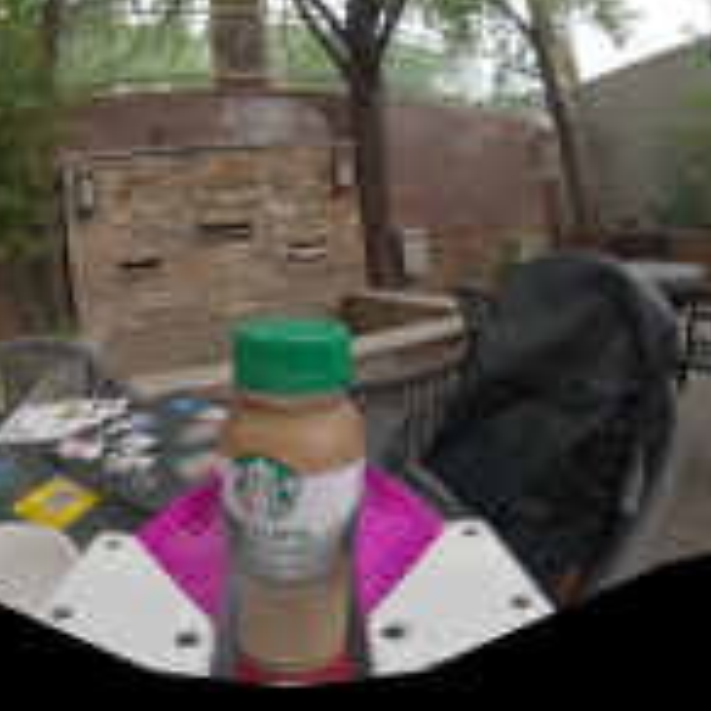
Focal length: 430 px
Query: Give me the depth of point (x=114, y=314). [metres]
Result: 2.93m
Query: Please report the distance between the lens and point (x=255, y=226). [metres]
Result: 3.58m
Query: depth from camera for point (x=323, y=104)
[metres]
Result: 3.92m
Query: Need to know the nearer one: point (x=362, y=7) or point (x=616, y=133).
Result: point (x=362, y=7)
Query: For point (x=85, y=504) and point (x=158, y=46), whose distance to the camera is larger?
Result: point (x=158, y=46)
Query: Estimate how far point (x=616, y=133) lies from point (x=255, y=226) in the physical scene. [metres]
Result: 7.80m
